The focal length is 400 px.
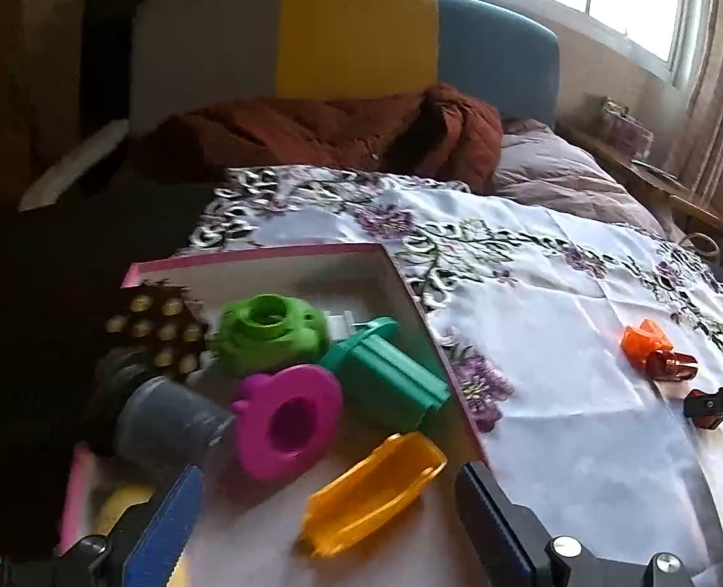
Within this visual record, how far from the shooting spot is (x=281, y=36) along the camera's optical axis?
782 millimetres

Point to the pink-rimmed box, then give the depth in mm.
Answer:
(273, 253), 282 mm

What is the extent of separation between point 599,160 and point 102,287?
123.9 centimetres

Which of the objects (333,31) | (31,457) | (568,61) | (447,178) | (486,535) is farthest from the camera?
(568,61)

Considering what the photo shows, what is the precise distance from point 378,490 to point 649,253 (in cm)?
57.7

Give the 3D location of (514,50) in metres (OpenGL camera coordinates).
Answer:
(0.416, 0.667, -0.857)

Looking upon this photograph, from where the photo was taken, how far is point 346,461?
0.613ft

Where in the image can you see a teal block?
(389,374)

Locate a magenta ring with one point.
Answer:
[287,422]

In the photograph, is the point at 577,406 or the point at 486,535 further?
the point at 577,406

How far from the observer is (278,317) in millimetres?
217

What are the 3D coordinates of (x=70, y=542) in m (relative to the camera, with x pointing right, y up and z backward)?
(-0.121, -0.098, -0.105)

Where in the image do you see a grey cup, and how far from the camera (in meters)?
[171,429], 0.145 meters

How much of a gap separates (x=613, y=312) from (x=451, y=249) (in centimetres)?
18.1

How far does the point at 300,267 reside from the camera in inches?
11.35

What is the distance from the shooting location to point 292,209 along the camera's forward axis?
0.39m

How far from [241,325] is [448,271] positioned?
19.7 centimetres

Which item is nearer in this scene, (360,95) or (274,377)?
(274,377)

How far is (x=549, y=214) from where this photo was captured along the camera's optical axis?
19.37 inches

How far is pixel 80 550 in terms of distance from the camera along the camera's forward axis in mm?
53

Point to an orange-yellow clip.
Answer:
(376, 496)

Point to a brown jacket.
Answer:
(337,133)

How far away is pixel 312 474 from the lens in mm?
178
